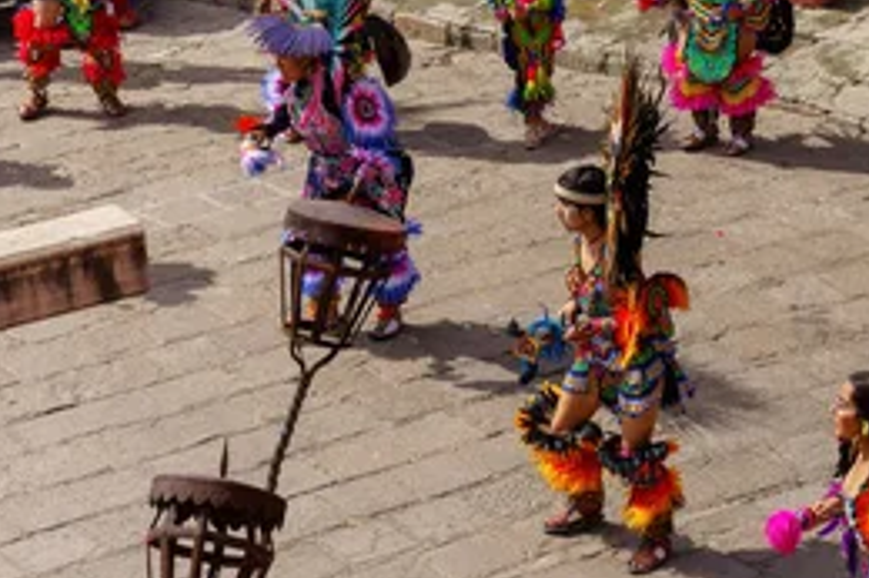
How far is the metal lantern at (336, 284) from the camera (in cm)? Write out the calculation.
Edge pixels: (337, 200), (337, 350)
True size ≈ 33.0 cm
Size in pixels = 350 - 200 = 150 px
Focal length ≈ 3110 px
Distance = focal length * true size / size in pixels = 3110 * 33.0 / 150 = 684.2 cm
